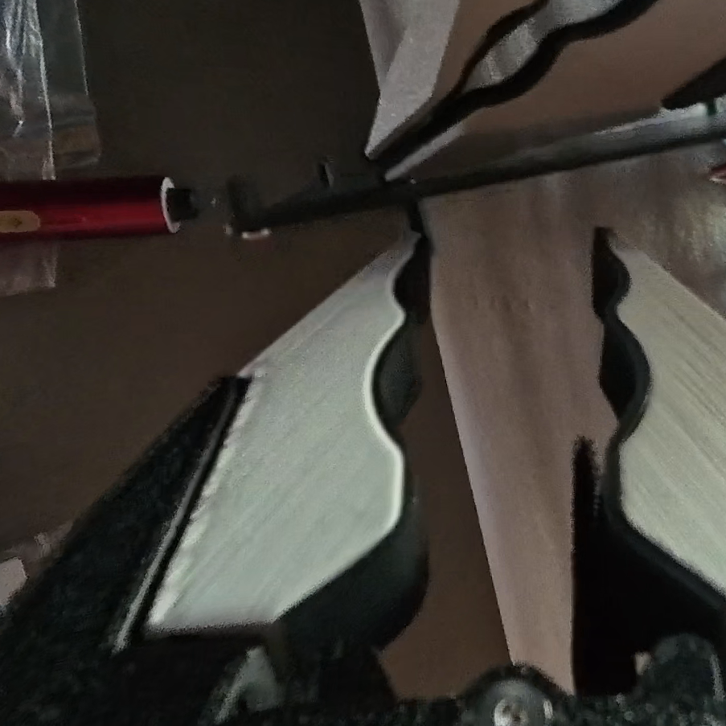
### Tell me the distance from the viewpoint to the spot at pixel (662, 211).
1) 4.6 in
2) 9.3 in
2) 9.3 in

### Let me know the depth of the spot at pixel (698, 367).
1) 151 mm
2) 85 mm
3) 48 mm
2) 85 mm

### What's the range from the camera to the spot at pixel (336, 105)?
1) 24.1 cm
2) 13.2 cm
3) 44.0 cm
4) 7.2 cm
1) 24.1 cm

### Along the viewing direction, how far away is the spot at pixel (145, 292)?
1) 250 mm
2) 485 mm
1) 250 mm

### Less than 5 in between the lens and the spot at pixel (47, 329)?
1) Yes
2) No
2) No

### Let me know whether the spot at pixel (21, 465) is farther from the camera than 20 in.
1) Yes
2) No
2) No

